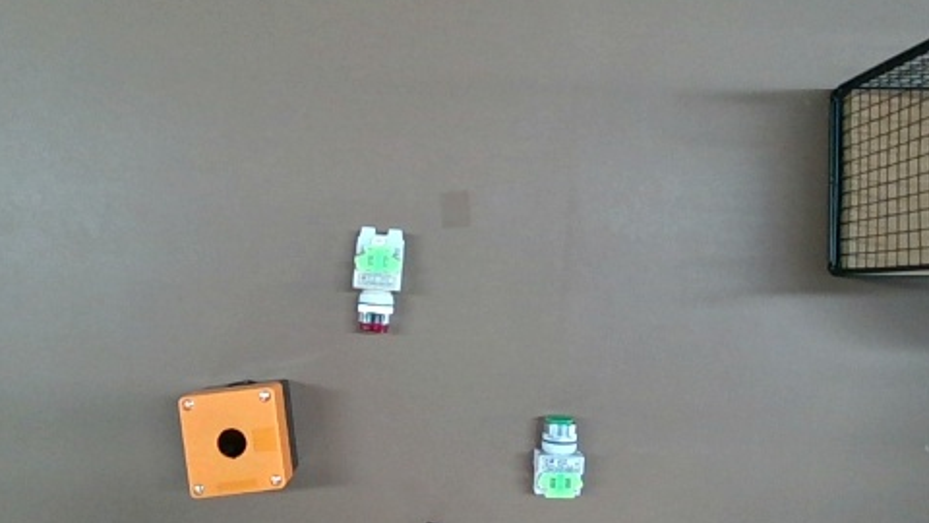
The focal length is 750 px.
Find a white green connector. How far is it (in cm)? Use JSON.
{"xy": [558, 463], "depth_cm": 60.1}
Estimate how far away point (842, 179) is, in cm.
62.0
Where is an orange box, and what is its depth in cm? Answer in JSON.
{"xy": [237, 425], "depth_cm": 55.7}
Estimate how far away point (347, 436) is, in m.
0.619
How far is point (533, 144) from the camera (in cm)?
61.8
